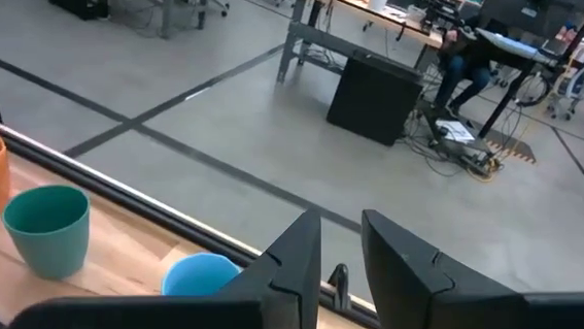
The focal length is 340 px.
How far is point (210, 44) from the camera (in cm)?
333.8
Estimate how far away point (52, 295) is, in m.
0.403
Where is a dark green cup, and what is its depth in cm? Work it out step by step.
Pixel: (45, 215)
Endpoints: (45, 186), (45, 277)
Span in pixels = 277 - 186 = 91 px
True span ≈ 11.2 cm
Distance from the camera = focal length × true span / span in pixels = 340 × 11.2 / 91 = 41.8 cm
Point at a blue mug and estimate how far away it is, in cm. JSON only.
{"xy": [203, 271], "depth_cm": 40.8}
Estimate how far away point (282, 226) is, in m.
1.727
